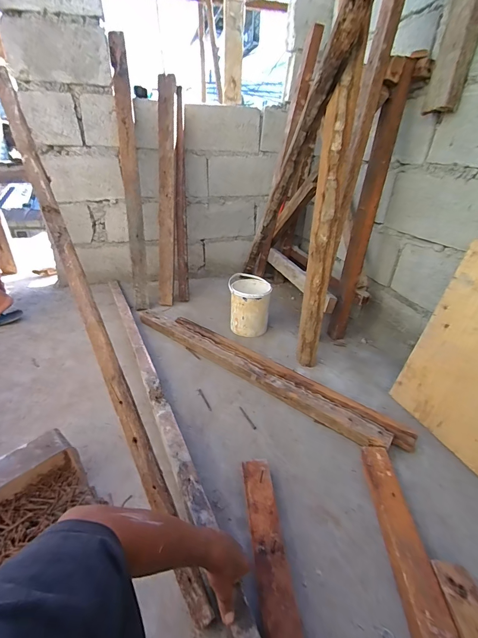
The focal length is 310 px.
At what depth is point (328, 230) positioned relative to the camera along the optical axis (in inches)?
37.43

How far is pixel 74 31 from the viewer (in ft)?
4.299

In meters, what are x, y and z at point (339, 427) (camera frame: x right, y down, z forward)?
(0.288, 0.308, 0.888)

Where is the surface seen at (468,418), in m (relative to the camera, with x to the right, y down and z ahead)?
(0.623, 0.270, 0.845)

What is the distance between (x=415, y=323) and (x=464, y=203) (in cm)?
42.2

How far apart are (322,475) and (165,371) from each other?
0.628 m

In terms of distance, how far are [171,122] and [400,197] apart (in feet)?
3.449

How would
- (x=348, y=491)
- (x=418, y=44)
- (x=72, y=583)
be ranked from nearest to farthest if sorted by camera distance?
(x=72, y=583)
(x=348, y=491)
(x=418, y=44)

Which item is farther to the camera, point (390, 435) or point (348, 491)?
point (390, 435)

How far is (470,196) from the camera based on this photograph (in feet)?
3.078

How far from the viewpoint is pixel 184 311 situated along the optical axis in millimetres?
1501

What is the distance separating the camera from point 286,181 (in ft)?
3.694

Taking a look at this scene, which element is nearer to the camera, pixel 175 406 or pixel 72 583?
pixel 72 583

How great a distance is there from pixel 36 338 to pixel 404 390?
141.5 cm

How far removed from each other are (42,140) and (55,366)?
1.067 metres

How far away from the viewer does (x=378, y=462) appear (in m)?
0.772

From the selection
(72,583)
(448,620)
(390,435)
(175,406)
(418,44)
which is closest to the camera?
(72,583)

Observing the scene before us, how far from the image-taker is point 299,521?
688 mm

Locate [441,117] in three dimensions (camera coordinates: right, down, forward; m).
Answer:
(0.658, -0.654, 1.010)

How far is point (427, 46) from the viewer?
1067 mm

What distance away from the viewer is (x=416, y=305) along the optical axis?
1.149m

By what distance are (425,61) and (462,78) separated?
0.159 meters
